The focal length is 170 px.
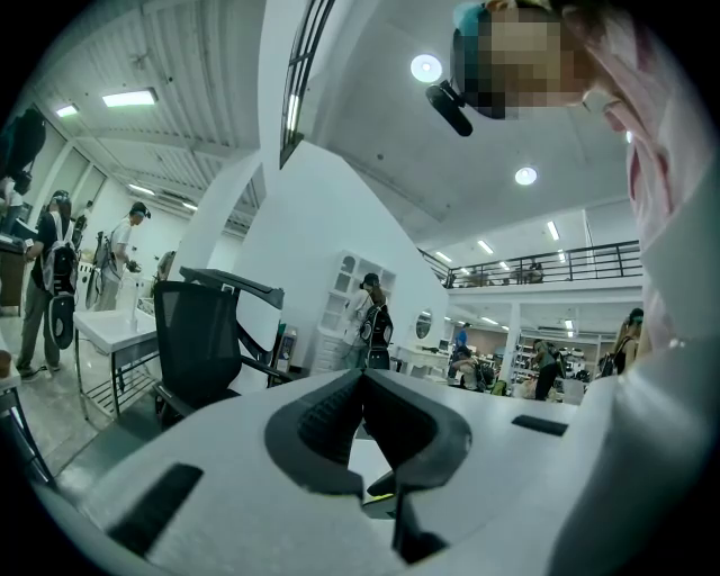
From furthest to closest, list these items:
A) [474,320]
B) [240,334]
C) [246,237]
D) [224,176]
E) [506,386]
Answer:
1. [474,320]
2. [506,386]
3. [246,237]
4. [224,176]
5. [240,334]

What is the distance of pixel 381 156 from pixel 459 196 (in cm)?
299.0

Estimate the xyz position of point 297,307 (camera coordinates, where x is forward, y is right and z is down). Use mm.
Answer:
(2233, -858, 295)

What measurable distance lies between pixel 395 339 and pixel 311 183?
294.2cm

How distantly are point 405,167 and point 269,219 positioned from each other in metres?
4.88

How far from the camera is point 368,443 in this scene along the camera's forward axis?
17.05 inches

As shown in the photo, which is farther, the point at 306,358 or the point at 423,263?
the point at 423,263

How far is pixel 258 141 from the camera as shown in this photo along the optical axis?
1.20 meters

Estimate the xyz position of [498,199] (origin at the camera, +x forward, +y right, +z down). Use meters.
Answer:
(4.349, 4.612, -2.885)

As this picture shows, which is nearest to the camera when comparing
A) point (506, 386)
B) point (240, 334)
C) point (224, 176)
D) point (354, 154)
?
point (240, 334)

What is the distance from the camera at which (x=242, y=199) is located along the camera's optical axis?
9.607 feet

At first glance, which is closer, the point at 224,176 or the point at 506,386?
the point at 224,176

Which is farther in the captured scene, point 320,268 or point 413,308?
point 413,308

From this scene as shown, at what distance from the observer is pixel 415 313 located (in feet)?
10.02

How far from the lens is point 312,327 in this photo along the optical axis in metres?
2.29

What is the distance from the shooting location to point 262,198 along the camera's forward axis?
2229 mm

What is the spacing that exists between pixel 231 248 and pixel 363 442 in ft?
16.70

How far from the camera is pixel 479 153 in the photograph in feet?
11.01

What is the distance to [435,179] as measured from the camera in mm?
4843

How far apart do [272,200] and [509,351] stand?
18.718 ft

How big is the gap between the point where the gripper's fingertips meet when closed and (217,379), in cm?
91.5

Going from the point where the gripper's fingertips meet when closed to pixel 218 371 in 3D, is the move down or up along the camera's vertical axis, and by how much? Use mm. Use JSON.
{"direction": "down", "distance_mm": 343}

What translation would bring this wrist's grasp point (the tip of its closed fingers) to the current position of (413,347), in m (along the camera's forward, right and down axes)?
(2.835, 0.969, 1.069)

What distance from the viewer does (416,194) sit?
227.56 inches

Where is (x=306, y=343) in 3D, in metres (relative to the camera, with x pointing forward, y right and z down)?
(2.257, -0.754, 0.810)

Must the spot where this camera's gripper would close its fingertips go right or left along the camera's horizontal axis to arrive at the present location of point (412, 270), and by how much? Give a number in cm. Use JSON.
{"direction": "right", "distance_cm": 96.1}

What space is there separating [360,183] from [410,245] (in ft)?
4.78
